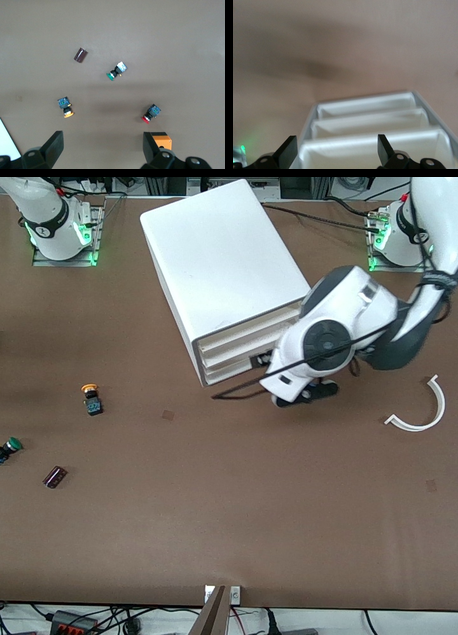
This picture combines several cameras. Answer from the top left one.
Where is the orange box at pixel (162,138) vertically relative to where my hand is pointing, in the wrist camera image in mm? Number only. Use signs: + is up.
-192
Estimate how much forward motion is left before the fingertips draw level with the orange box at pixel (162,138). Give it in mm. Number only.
346
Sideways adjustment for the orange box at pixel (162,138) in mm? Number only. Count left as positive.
-207
